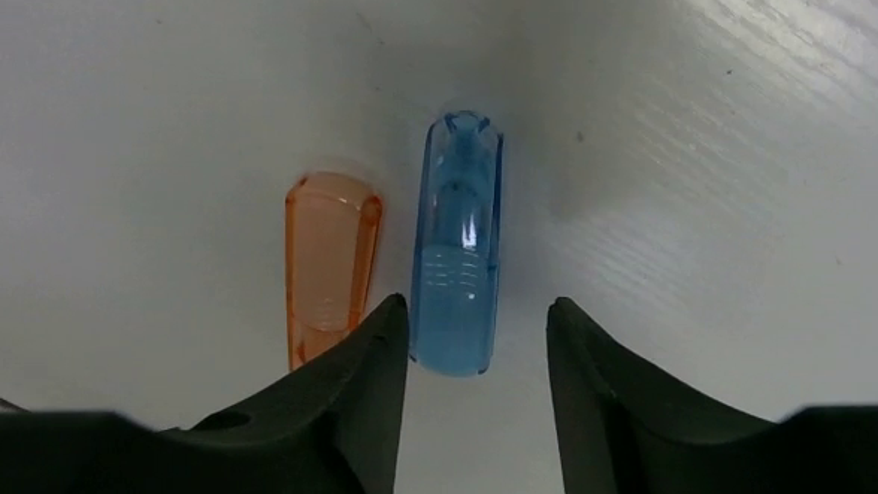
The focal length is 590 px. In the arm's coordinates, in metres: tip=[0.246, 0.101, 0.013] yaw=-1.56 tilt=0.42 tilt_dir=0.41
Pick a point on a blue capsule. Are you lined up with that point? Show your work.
Blue capsule: pixel (459, 248)
Where the gripper would land: (490, 264)
Offset right in the image: about -0.008 m
Offset up in the image: about 0.006 m
Image right, in the arm's axes = (cos(yaw), sin(yaw)) = (cos(-1.56), sin(-1.56)) = (0.011, -1.000)
Image up, in the arm's axes = (-sin(yaw), cos(yaw)) = (1.000, 0.011)
Move = offset right * image right + offset up * image up = -0.008 * (0.011, -1.000) + 0.006 * (1.000, 0.011) = (0.006, 0.008) m
New position = tip + move = (0.246, 0.101) + (0.006, 0.008) = (0.252, 0.109) m
Length of the move = sqrt(0.006^2 + 0.008^2) = 0.010 m
Lined up (within 0.02 m)? 0.010 < 0.02, so yes
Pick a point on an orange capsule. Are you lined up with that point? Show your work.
Orange capsule: pixel (330, 263)
Where the gripper would land: (490, 264)
Offset right in the image: about -0.049 m
Offset up in the image: about -0.004 m
Image right, in the arm's axes = (cos(yaw), sin(yaw)) = (cos(-1.56), sin(-1.56)) = (0.011, -1.000)
Image up, in the arm's axes = (-sin(yaw), cos(yaw)) = (1.000, 0.011)
Move = offset right * image right + offset up * image up = -0.049 * (0.011, -1.000) + (-0.004) * (1.000, 0.011) = (-0.005, 0.049) m
New position = tip + move = (0.246, 0.101) + (-0.005, 0.049) = (0.241, 0.150) m
Length of the move = sqrt((-0.005)^2 + 0.049^2) = 0.049 m
Lined up (within 0.02 m)? 0.049 >= 0.02, so no
